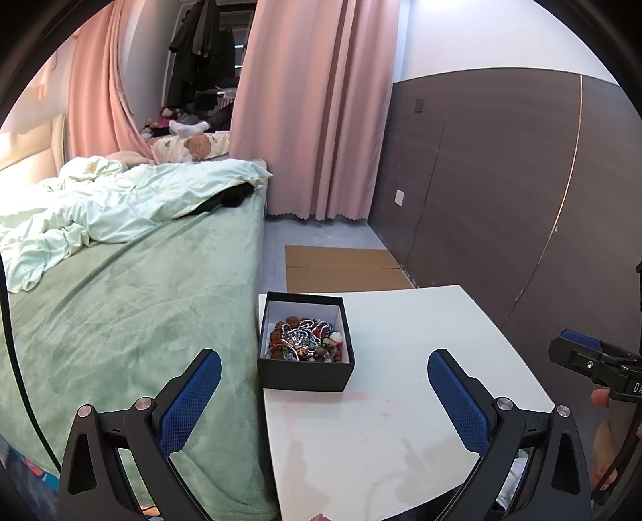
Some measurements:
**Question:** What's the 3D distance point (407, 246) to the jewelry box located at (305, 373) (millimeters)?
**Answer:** 1265

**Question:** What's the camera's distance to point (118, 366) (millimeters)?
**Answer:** 232

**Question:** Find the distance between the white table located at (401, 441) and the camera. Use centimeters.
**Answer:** 22.6

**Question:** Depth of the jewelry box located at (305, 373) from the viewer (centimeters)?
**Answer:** 25.0

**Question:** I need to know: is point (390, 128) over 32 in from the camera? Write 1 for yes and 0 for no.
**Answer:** 1

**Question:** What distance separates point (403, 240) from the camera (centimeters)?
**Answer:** 141.5

